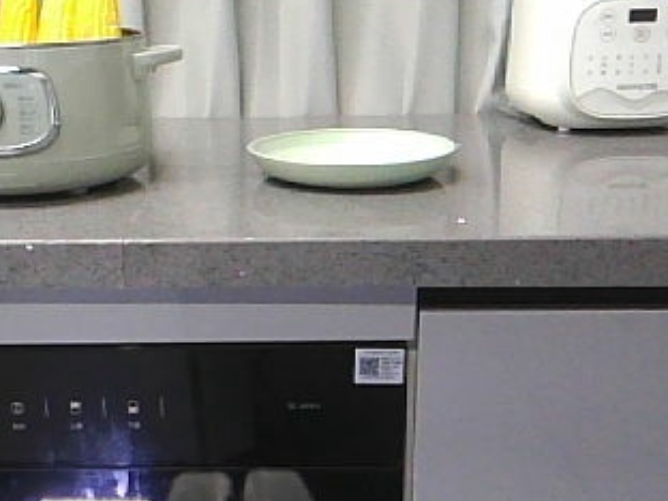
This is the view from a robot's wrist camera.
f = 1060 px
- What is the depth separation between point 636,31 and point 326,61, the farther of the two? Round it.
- 8 in.
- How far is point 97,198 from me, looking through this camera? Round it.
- 37 in.
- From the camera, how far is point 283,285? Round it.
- 32 in.
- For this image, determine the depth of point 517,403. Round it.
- 34 in.
